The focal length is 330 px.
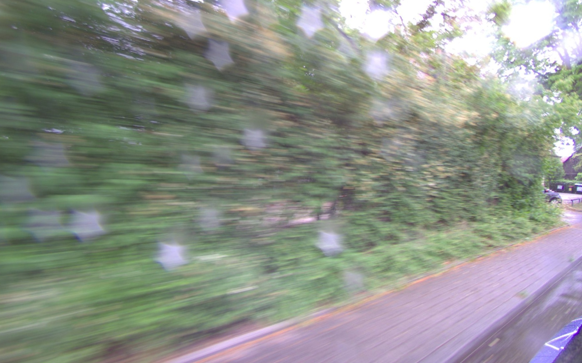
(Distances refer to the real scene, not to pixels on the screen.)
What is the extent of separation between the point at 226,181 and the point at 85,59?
1544mm

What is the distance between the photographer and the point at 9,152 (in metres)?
2.19

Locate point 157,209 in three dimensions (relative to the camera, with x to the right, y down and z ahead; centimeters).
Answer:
(-114, 23, 280)

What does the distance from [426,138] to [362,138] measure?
66.8 inches

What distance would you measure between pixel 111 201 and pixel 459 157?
636 centimetres

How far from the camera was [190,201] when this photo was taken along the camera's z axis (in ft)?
10.1

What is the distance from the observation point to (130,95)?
8.62 feet

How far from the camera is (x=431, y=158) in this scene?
6033 millimetres

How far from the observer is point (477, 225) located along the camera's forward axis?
686 centimetres

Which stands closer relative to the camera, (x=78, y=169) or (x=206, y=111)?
(x=78, y=169)

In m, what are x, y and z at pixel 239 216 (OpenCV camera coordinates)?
(-0.54, 0.36, 3.42)

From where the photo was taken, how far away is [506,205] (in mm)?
9417

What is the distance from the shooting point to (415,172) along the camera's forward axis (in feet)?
18.9

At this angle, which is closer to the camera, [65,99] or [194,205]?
[65,99]

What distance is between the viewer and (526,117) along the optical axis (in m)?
8.26

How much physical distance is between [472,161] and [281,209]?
213 inches

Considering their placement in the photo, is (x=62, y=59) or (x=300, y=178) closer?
(x=62, y=59)

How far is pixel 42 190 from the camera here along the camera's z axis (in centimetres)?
231

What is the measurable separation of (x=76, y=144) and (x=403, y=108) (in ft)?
14.8

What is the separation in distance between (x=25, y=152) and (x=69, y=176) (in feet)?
0.98

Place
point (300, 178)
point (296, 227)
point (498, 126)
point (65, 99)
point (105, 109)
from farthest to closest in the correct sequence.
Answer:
point (296, 227) → point (498, 126) → point (300, 178) → point (105, 109) → point (65, 99)

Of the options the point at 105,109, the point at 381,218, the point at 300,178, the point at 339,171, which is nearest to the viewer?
the point at 105,109

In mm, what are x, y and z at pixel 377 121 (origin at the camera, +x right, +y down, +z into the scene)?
(1325, -887, 5026)
